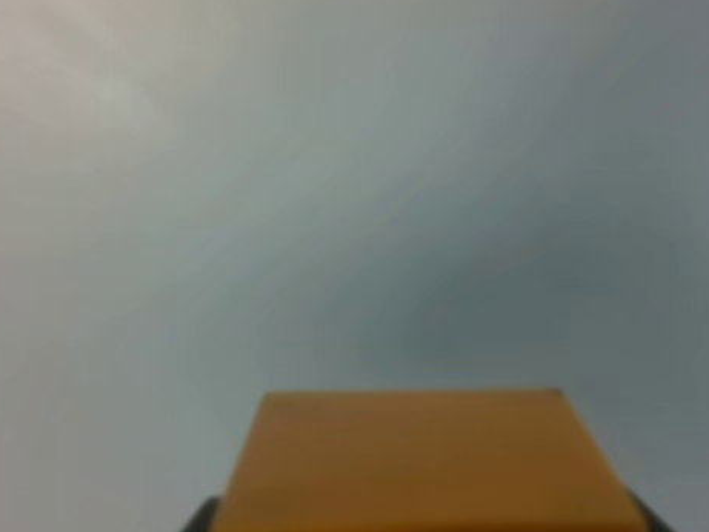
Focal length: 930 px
Depth reading at the spot at pixel (637,137)?
~22.3cm
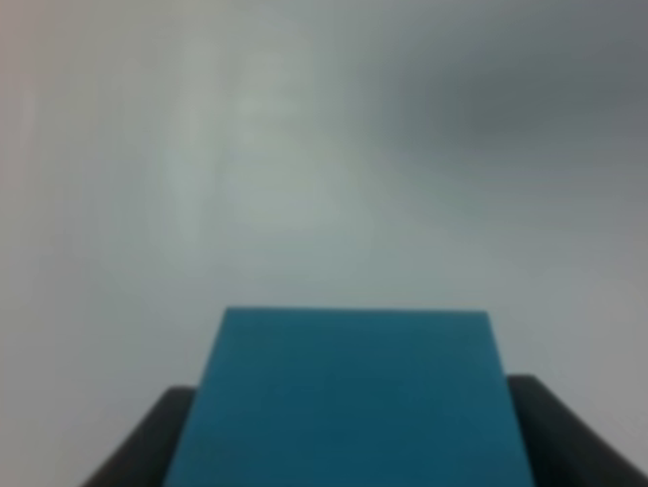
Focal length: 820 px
Depth reading at the spot at pixel (273,144)?
~27.7cm
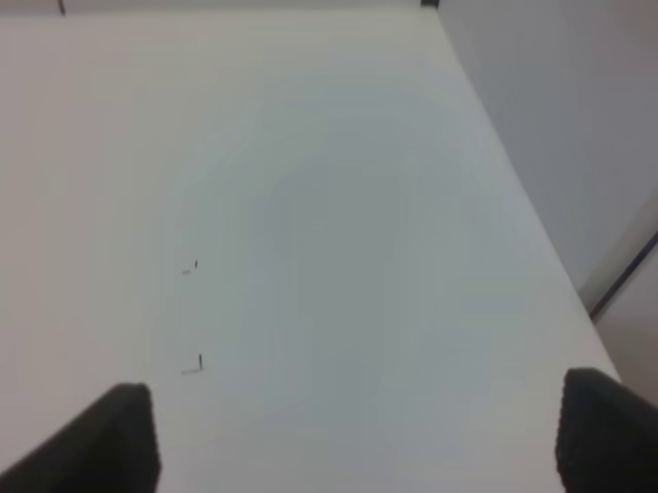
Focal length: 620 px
Depth reading at the spot at pixel (96,41)?
~67.2cm
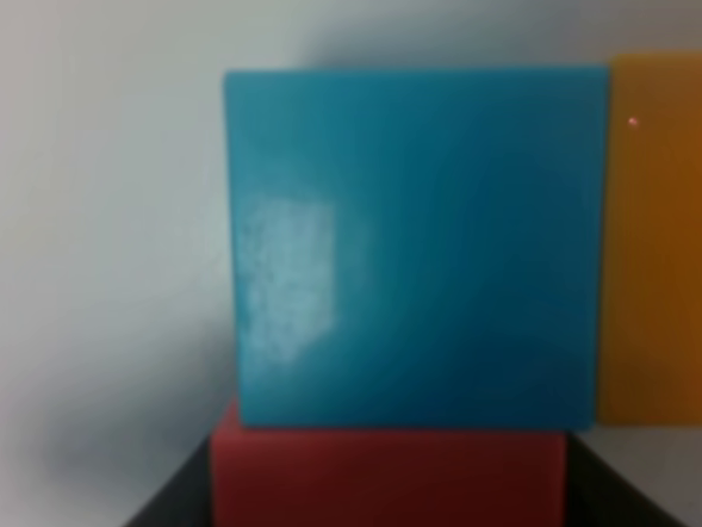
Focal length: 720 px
Depth reading at the spot at pixel (174,184)?
~11.7cm
